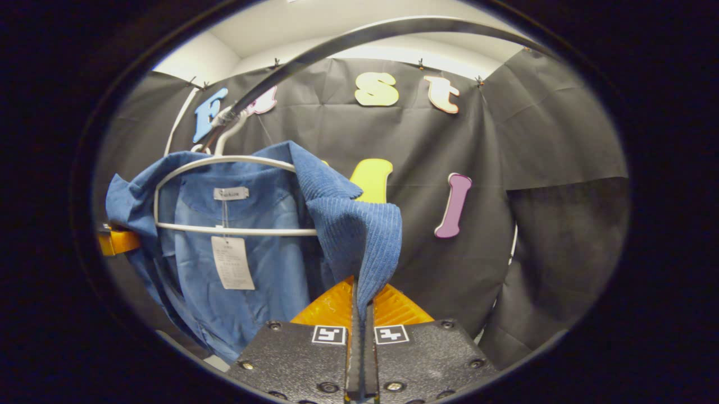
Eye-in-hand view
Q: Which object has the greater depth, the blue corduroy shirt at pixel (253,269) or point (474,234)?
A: Point (474,234).
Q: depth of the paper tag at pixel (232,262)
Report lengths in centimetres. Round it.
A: 17 cm.
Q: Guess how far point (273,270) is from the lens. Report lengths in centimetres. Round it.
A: 18 cm.
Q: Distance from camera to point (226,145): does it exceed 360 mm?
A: Yes.
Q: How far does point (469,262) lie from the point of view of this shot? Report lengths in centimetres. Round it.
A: 66 cm.
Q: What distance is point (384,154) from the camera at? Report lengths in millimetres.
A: 630 mm.
